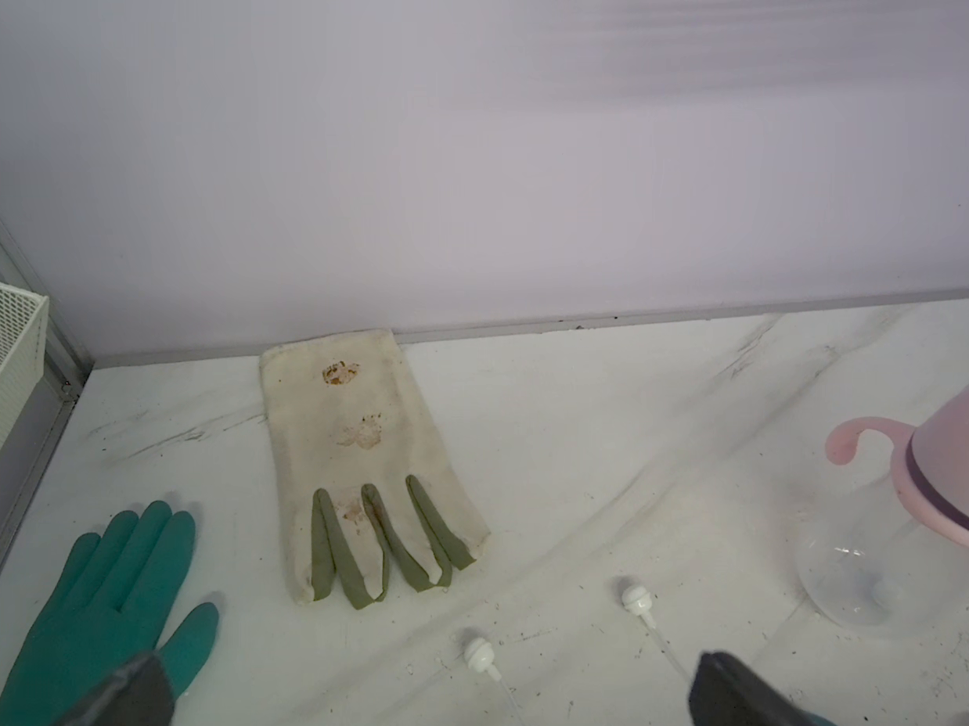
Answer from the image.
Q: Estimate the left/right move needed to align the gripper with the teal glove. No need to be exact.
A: The lateral shift required before the jaws line up with the teal glove is 22 cm left.
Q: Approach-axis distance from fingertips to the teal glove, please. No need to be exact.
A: In the gripper's forward direction, the gap from the tips to the teal glove measures 18 cm.
